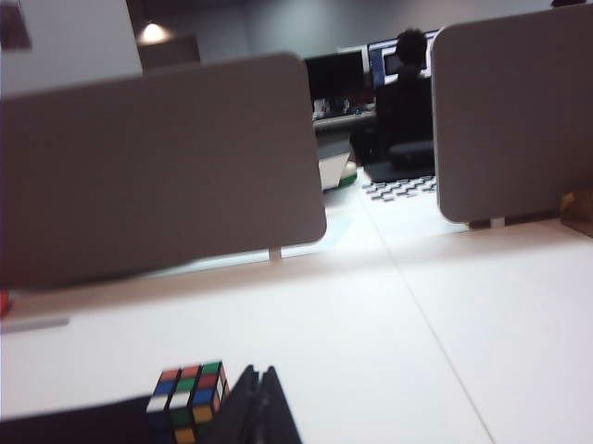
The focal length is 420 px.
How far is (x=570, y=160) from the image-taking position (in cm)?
71.5

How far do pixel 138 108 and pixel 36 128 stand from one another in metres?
0.170

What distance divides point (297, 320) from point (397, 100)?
9.368 feet

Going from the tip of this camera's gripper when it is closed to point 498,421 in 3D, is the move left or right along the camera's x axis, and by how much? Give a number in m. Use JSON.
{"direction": "right", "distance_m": 0.173}

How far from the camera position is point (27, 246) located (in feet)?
2.475

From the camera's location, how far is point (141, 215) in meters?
0.736

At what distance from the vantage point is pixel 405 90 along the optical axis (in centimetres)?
308.0

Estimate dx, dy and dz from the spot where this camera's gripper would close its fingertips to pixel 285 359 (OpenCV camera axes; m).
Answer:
(-0.009, 0.122, 0.386)

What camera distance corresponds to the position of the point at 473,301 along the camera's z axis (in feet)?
1.771

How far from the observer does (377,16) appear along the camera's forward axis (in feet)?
15.138

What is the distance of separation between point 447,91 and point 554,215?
320 mm

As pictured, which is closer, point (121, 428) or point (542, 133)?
point (121, 428)

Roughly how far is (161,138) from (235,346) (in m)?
0.365

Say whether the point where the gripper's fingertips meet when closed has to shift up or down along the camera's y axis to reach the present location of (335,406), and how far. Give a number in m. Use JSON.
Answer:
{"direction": "down", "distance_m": 0.139}

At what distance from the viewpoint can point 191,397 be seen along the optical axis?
354 millimetres

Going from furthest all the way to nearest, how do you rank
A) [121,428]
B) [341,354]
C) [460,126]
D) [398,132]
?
1. [398,132]
2. [460,126]
3. [341,354]
4. [121,428]

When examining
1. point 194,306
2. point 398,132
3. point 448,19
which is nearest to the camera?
point 194,306

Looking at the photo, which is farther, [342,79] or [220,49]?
[220,49]

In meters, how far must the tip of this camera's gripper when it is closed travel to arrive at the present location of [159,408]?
0.298

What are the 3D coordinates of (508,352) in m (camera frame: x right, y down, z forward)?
(0.212, 0.136, 0.435)

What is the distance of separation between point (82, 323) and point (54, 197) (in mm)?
226

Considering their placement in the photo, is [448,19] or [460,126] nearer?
[460,126]

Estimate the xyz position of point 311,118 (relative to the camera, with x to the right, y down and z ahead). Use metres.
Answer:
(0.016, -0.165, 0.681)

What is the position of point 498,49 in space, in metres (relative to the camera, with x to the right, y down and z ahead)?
(0.304, -0.264, 0.653)

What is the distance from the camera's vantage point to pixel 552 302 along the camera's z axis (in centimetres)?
51.0

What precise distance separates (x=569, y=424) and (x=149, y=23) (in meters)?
5.367

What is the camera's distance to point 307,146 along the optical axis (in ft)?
2.288
